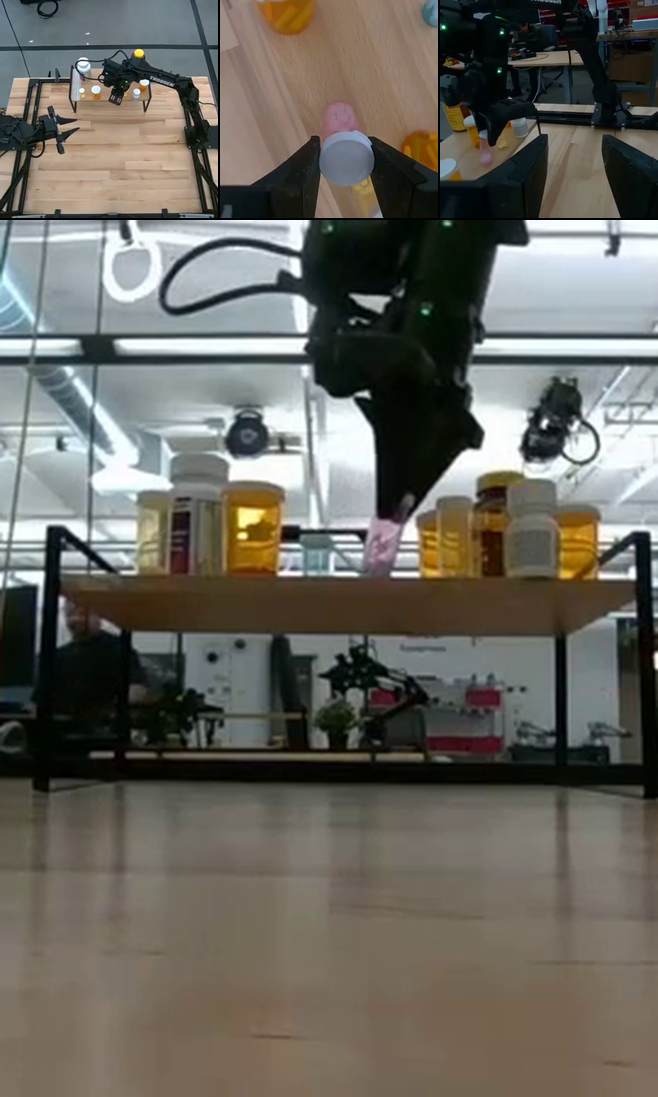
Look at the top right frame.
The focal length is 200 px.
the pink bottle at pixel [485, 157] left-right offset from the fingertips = Left 15.6 centimetres.
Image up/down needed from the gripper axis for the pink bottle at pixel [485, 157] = Down.
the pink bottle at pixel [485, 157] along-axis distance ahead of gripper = 22.9 centimetres.
